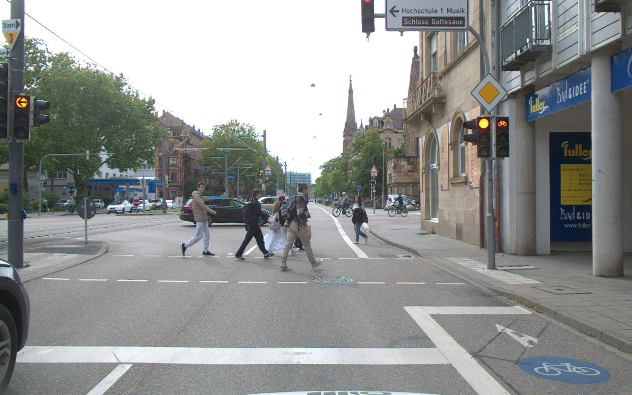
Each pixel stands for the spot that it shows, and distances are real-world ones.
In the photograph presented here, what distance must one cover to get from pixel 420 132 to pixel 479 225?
339 inches

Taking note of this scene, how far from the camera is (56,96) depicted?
66.3m

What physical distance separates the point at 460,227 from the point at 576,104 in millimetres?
7069

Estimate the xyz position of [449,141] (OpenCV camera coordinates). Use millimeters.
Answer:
(4443, -1754, 18385)

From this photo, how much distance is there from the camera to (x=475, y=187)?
1562cm

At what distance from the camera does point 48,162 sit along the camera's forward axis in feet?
213

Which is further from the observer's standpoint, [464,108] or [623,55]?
[464,108]

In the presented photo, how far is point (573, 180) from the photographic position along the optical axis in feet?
44.4

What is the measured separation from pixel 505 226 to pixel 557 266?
266cm

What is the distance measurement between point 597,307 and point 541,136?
24.8ft

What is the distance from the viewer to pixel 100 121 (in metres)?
71.7

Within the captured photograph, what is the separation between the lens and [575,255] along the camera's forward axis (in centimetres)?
1282

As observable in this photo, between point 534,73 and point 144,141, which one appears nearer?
point 534,73

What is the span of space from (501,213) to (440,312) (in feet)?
25.5

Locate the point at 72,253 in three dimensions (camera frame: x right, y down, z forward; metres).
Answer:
(-6.06, 1.37, 12.95)

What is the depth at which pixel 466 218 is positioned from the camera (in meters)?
16.5

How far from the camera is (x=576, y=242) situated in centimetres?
1387

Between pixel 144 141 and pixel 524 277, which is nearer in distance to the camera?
pixel 524 277

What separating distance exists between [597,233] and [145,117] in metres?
74.0

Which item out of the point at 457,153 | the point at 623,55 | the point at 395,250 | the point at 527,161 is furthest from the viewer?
the point at 457,153

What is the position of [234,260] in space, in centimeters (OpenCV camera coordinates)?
(-202, 148, 1248)

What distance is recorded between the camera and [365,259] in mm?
13126

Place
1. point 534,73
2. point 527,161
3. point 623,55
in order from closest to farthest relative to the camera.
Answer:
point 623,55
point 534,73
point 527,161
